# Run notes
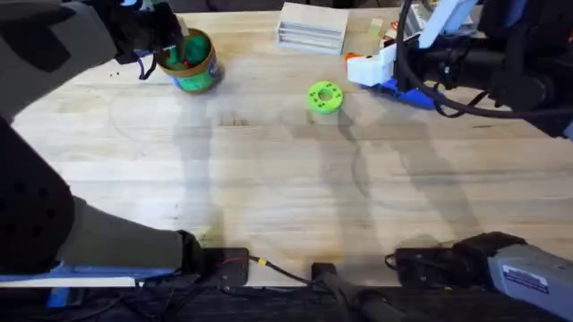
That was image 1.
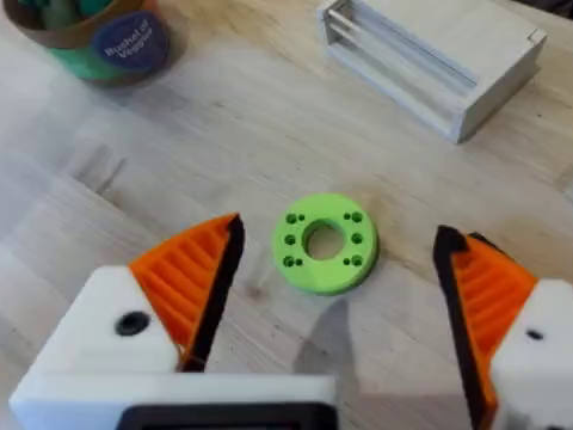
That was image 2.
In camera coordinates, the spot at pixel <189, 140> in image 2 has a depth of 46.3 cm.
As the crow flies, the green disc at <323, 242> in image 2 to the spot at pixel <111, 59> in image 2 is 28.6 cm.
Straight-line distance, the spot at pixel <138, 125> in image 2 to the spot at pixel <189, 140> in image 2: 6.6 cm.
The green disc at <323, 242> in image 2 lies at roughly 38.2 cm from the camera.
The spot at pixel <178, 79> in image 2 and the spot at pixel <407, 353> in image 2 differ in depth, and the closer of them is the spot at pixel <407, 353> in image 2.
